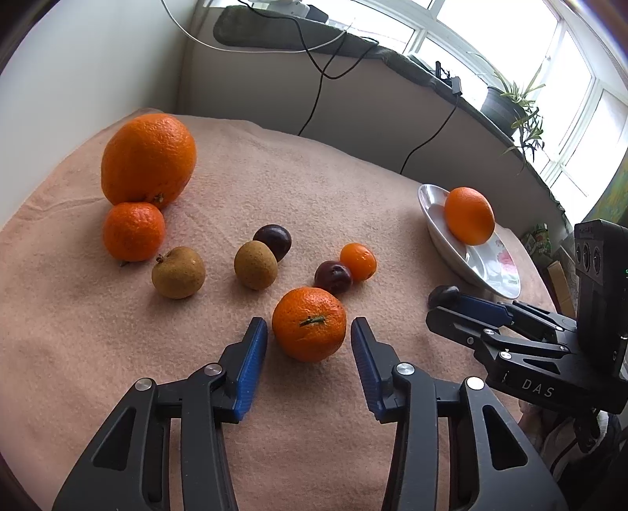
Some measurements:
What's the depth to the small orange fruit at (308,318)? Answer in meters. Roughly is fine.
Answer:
0.10 m.
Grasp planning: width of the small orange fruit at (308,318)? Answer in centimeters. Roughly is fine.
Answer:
3 cm.
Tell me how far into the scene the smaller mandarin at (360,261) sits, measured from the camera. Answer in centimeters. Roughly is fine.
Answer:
16 cm.
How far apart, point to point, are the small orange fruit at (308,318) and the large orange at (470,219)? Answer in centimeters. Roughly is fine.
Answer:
24 cm.
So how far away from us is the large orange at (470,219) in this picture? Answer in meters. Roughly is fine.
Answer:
0.23 m.
